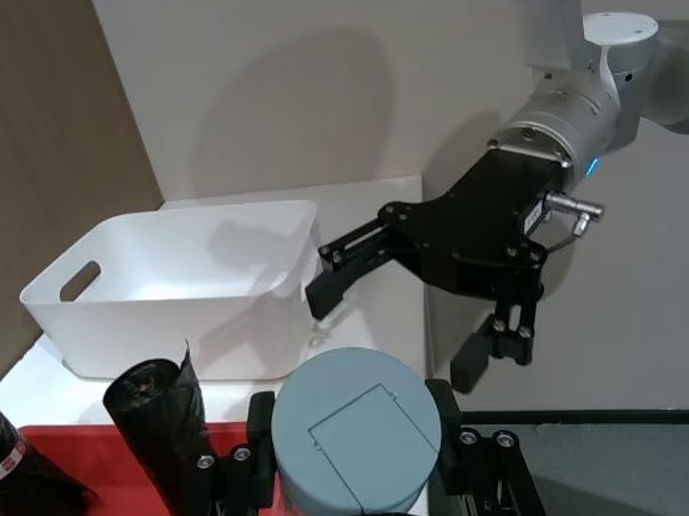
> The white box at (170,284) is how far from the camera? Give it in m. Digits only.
0.720
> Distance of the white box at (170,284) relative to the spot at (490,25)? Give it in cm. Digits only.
60.5
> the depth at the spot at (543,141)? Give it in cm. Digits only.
29.9
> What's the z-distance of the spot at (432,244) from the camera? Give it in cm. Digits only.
25.5
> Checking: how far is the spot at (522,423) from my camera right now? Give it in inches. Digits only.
50.3
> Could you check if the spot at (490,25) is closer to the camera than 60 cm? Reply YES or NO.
NO.
